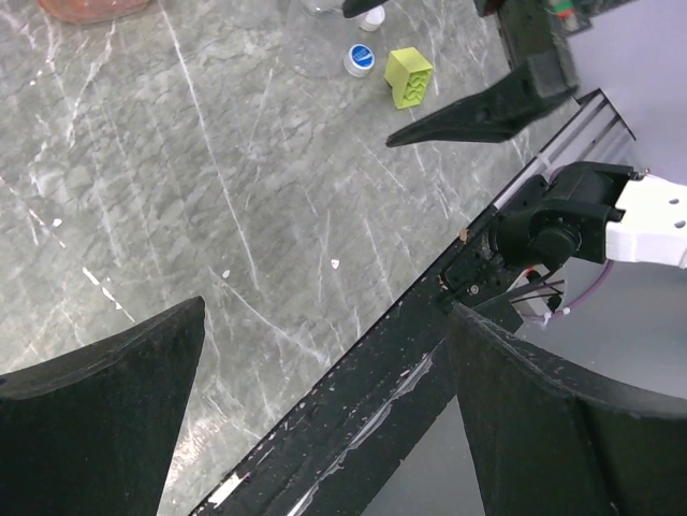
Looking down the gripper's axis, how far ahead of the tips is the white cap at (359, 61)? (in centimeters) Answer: The along-axis distance from the fingertips to the white cap at (359, 61) works out to 36.7 cm.
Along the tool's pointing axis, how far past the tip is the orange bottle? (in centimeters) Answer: Ignoring sideways offset, the orange bottle is ahead of the fingertips along the gripper's pointing direction by 30.3 cm.
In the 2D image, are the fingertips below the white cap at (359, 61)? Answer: Yes.
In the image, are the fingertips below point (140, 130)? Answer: Yes.
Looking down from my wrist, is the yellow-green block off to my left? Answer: no
